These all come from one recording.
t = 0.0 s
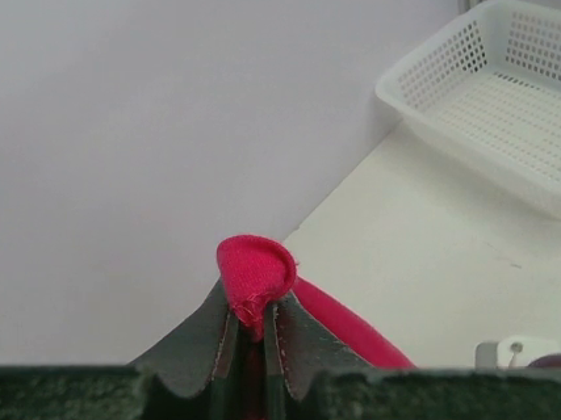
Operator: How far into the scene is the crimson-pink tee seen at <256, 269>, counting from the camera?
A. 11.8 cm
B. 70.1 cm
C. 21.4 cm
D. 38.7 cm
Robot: A.
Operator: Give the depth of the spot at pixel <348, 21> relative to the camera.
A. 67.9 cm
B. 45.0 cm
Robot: A.
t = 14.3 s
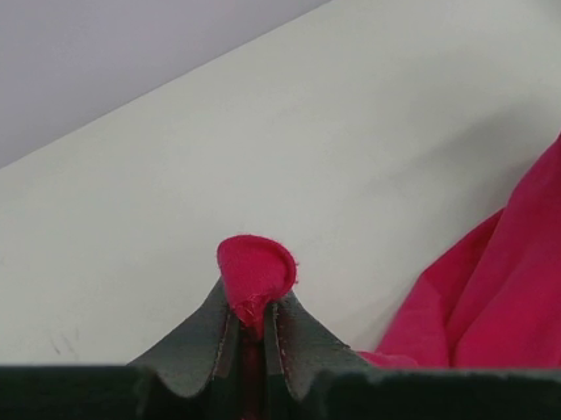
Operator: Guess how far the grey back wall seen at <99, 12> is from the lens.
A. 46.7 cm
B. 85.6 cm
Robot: A.
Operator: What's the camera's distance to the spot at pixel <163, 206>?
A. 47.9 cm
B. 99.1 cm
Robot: A.
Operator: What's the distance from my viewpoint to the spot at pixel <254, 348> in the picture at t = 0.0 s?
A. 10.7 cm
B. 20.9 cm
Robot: A.
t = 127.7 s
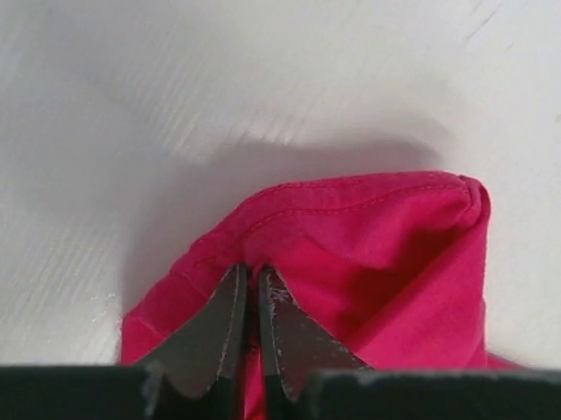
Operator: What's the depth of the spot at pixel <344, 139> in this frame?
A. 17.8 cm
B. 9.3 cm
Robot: A.
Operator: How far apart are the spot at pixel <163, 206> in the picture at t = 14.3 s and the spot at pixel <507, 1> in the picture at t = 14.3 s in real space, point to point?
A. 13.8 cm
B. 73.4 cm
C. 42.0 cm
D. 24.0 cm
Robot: C.
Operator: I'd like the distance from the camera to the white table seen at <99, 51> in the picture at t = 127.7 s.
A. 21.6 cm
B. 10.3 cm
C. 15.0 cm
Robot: C.
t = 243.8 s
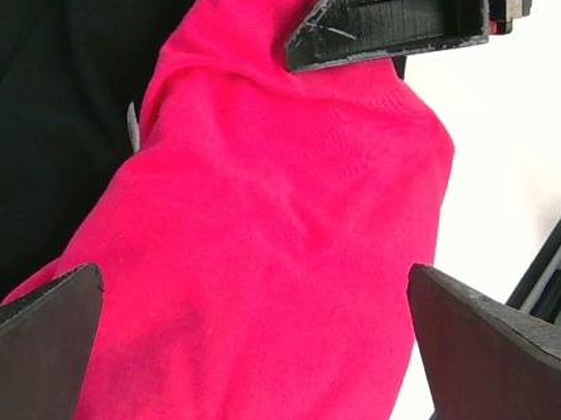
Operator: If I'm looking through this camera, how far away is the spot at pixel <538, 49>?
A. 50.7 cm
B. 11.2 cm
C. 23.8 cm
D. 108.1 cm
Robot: A.
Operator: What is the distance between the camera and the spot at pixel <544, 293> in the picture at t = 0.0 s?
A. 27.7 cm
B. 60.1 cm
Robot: B.
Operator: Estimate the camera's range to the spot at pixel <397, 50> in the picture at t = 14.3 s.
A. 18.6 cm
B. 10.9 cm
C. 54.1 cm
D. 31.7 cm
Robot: C.
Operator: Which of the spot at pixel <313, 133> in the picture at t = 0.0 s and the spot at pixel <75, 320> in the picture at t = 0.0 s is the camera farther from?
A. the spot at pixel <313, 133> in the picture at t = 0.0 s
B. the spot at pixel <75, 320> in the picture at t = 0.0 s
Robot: A.
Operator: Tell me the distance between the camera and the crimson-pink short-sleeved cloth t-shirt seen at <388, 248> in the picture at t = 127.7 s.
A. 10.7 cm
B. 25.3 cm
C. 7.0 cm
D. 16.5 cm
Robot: D.
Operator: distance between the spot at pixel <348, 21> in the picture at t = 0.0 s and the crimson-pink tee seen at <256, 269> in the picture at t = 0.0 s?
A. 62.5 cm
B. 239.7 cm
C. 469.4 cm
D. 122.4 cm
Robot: A.
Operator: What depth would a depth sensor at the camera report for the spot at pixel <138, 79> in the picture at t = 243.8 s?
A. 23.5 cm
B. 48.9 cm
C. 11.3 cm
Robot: A.
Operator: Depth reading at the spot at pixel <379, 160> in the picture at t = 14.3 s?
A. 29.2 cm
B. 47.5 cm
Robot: B.
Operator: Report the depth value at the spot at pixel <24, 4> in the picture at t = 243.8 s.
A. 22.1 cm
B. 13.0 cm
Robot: A.
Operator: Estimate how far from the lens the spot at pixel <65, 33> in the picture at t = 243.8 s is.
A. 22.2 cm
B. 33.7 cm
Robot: A.
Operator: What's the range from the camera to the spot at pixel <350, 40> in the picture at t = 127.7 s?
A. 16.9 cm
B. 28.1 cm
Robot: A.
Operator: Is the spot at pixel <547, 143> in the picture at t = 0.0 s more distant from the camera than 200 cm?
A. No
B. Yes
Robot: A.
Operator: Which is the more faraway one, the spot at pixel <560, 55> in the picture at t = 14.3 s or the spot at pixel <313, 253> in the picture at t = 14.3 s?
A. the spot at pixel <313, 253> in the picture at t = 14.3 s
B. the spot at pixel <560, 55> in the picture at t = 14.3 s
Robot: B.
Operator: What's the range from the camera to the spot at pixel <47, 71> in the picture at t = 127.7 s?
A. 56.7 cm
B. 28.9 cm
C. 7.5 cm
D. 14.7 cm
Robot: D.
